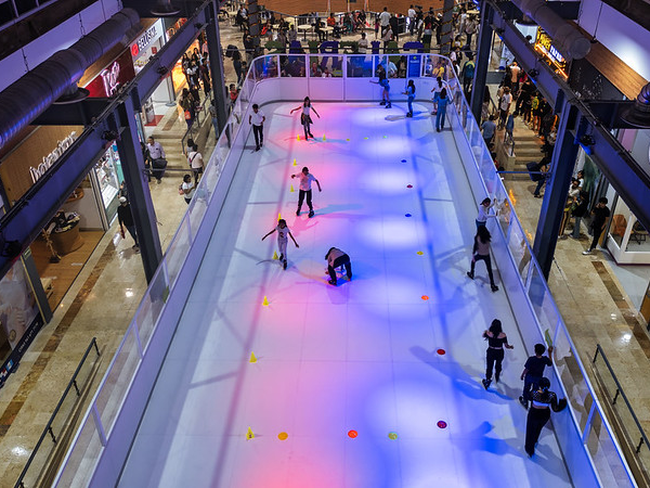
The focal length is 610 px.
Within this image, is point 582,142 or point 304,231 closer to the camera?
point 582,142

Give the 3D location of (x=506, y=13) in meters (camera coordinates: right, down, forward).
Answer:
(4.63, -5.87, 15.40)

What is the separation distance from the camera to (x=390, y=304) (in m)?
11.4

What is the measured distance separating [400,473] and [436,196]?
8.15m

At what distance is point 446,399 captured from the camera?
9382 mm

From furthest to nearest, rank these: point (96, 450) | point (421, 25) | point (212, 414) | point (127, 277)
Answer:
1. point (421, 25)
2. point (127, 277)
3. point (212, 414)
4. point (96, 450)

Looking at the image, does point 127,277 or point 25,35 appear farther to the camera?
point 127,277

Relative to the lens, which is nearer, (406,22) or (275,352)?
(275,352)

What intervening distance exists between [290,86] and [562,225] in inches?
419

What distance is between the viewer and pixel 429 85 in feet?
67.4

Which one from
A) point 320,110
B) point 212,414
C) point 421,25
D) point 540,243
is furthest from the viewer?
point 421,25

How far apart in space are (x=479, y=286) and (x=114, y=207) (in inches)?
371

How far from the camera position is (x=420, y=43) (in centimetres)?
2386

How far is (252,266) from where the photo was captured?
12.6 metres

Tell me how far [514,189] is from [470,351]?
7445 mm

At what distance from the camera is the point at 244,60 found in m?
26.1

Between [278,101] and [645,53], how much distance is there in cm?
1241

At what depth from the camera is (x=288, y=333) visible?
424 inches

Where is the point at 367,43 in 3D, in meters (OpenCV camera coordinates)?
(2.00, -9.29, 28.27)

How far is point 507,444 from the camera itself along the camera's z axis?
8.63m

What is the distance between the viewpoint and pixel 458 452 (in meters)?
8.52

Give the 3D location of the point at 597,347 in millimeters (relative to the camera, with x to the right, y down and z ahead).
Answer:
(4464, 1694, 9860)

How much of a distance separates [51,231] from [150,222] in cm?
349
